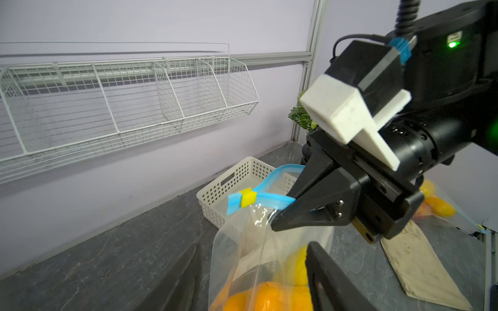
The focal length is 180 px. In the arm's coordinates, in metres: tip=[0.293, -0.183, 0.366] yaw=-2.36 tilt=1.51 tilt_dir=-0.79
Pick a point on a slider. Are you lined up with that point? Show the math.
Slider: at (248, 197)
Where the gripper would land if it went straight down: below the image
Error right in the image ~ -0.002 m
Error up in the image ~ 0.045 m
Image right, in the arm's axes = (cos(yaw), sin(yaw)) = (cos(-2.36), sin(-2.36)) = (-0.710, -0.704)
Image up, in the arm's axes = (-sin(yaw), cos(yaw)) = (0.704, -0.710)
Move = error right * image right + error up * image up = -0.002 * (-0.710, -0.704) + 0.045 * (0.704, -0.710) = (0.033, -0.031) m
New position = tip + move = (0.293, -0.183) + (0.033, -0.031) = (0.326, -0.214) m
Distance to move = sqrt(0.033**2 + (-0.031)**2) = 0.045 m
Lined up (within 0.02 m)? 0.045 >= 0.02, so no
